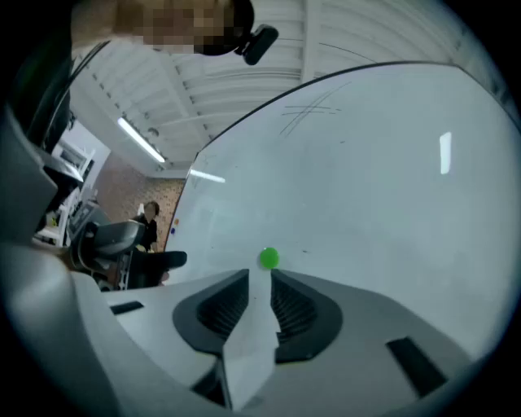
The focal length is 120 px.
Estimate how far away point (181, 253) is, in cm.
17.7
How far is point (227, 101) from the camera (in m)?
1.322
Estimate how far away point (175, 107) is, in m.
1.336
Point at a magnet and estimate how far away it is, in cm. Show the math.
Location: (269, 259)
Edges: (269, 248), (269, 269)
Size in the image = 269 − 248 = 21 px
Physical size ≈ 3.2 cm
Distance from the camera = focal length × physical size ÷ size in the image = 120 × 3.2 ÷ 21 = 18.3 cm
